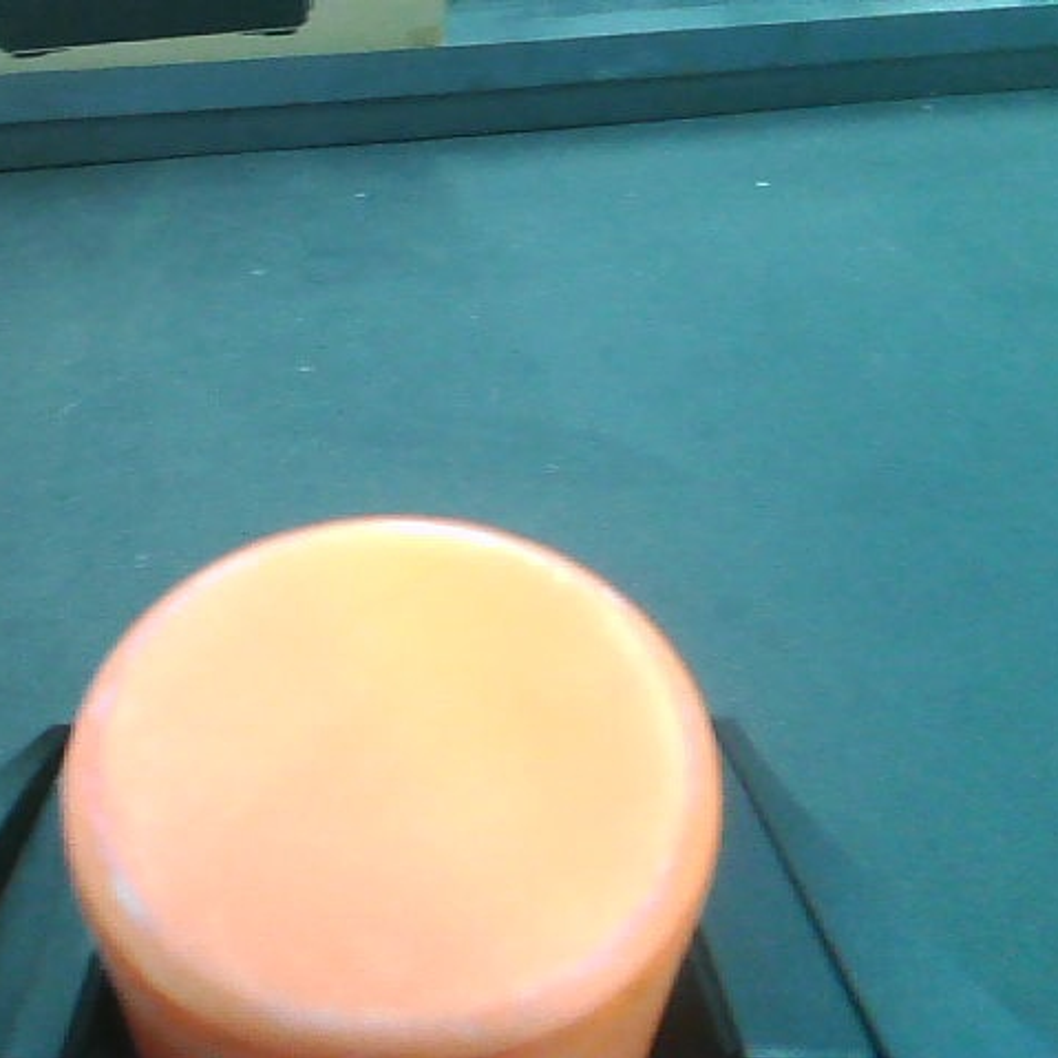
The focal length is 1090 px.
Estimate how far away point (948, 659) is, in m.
0.521
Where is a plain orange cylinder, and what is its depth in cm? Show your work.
Location: (392, 789)
Endpoints: (65, 788), (716, 788)
Apparent size = 716 - 65 = 651 px
True size: about 4.8 cm
Depth = focal length * true size / apparent size = 1090 * 4.8 / 651 = 8.0 cm
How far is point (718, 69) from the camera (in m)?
0.907
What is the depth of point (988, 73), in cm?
95.3
